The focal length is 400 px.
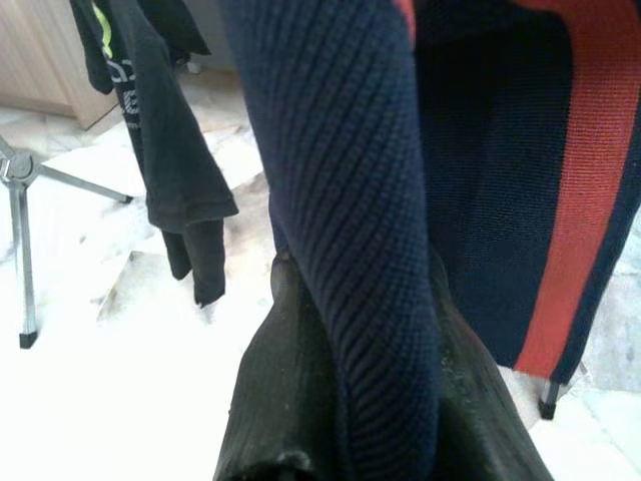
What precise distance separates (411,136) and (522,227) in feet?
0.197

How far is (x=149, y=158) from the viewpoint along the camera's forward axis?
1.438 ft

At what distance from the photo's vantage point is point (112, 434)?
72.0 cm

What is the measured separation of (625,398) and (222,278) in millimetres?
803

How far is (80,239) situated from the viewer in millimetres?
1000

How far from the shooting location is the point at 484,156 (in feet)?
0.324

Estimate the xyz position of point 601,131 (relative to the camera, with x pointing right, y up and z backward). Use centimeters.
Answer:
(6.1, 2.4, -8.7)

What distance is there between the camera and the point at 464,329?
0.067 meters

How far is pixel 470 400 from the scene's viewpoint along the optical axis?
0.056 m

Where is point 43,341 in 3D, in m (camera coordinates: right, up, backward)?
(-0.576, -0.202, -0.830)

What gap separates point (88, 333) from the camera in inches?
33.13

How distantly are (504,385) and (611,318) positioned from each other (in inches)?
41.28

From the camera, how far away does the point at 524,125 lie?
0.093m

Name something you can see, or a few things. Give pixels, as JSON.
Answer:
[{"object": "navy fabric", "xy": [341, 150]}]

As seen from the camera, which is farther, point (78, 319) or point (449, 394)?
point (78, 319)

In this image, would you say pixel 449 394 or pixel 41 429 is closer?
pixel 449 394

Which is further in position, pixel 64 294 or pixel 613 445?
pixel 64 294

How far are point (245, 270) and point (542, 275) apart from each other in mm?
884
